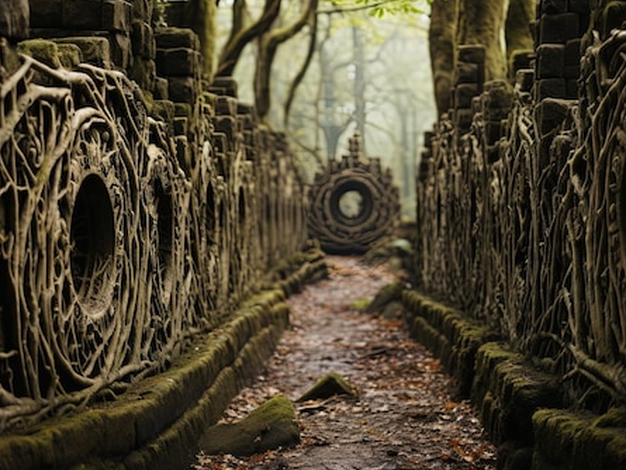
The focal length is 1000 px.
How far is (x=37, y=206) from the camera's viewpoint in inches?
240

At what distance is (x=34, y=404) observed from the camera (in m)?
5.91

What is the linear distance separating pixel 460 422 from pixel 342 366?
4.01m

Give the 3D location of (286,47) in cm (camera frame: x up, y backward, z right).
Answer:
(941, -5004, -134)

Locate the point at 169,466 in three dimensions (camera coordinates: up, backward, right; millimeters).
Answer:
(-1751, -7587, -1085)

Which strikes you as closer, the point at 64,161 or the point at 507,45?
the point at 64,161

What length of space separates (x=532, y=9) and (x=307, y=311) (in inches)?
336

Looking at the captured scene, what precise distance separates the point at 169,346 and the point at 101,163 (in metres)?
2.56

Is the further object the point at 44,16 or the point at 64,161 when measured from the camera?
the point at 44,16

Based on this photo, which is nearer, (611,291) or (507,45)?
(611,291)

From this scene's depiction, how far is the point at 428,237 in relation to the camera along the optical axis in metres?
18.1

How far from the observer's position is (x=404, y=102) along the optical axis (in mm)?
60509

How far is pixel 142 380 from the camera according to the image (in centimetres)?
838

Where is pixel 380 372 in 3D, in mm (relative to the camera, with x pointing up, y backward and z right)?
(-1771, -12867, 872)

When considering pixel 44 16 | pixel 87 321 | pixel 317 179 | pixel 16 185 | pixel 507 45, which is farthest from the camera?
pixel 317 179

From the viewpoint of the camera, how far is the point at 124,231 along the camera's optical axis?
26.9ft

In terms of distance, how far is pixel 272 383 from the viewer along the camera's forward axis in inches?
487

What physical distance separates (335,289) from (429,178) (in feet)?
21.6

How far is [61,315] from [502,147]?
19.1 ft

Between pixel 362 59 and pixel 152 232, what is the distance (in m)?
43.1

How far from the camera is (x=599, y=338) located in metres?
6.88

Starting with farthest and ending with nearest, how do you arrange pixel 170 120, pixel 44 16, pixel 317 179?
pixel 317 179, pixel 170 120, pixel 44 16

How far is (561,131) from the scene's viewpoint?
844 centimetres
